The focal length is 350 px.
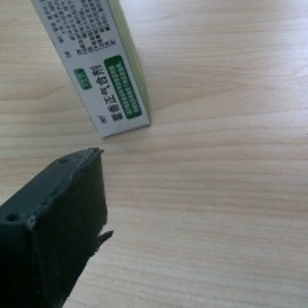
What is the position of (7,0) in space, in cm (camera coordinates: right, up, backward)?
(-14.2, 15.1, -37.0)

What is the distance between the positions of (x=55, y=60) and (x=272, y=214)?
19.6 centimetres

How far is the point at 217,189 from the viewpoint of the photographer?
5.94 inches

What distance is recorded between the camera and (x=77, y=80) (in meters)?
0.166

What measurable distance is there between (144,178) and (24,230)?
10.1 cm

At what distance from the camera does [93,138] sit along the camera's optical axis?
0.635ft

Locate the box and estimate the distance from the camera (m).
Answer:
(93, 44), 0.155 m

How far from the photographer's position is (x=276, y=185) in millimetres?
145

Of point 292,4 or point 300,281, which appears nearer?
point 300,281

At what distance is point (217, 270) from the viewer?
0.126 metres

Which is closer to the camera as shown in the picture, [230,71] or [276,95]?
[276,95]

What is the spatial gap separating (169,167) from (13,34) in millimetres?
216

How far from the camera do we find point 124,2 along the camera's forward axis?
0.316 metres

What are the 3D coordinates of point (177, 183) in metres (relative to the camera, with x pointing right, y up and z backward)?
(0.011, -0.013, -0.159)

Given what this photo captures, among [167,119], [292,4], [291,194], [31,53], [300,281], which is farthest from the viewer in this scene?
[31,53]

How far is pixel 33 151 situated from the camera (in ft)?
0.649

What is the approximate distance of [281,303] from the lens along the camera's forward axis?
0.112 metres

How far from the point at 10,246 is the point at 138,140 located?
121 millimetres
